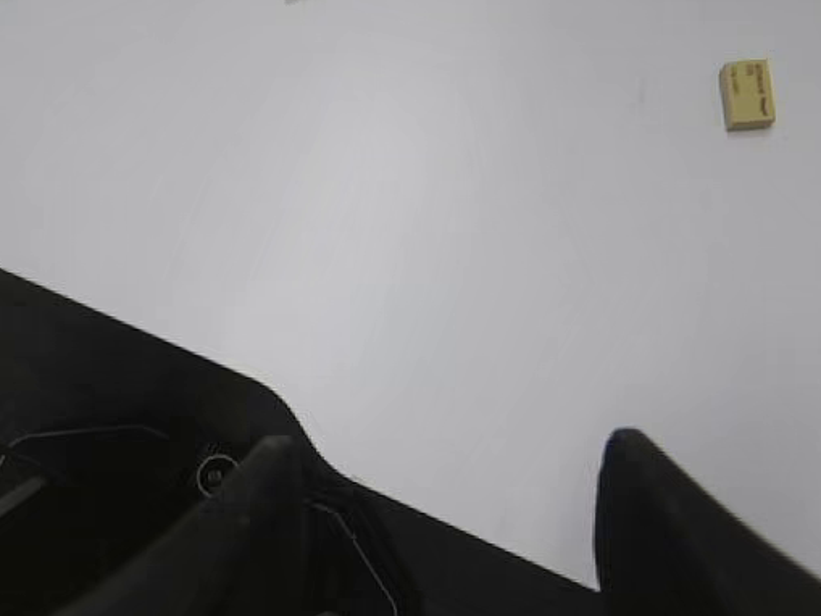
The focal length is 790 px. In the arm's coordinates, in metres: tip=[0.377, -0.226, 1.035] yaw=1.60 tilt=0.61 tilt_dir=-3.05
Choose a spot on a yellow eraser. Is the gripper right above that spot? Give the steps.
Yellow eraser: at (749, 99)
Going straight down, the gripper lands at: (465, 479)
Gap right in the picture ≈ 0.138 m
Gap up in the picture ≈ 0.181 m
Picture right, in the arm's axes = (cos(yaw), sin(yaw)) = (cos(1.60), sin(1.60)) = (-0.029, 1.000)
Picture up, in the arm's axes = (-sin(yaw), cos(yaw)) = (-1.000, -0.029)
Move = gap right × picture right + gap up × picture up = 0.138 × (-0.029, 1.000) + 0.181 × (-1.000, -0.029) = (-0.185, 0.133) m
Goal = tip + move = (0.377, -0.226) + (-0.185, 0.133) = (0.192, -0.093) m
Distance to move = √((-0.185)² + 0.133²) = 0.228 m
Lined up (within 0.02 m)? 0.228 ≥ 0.02, so no
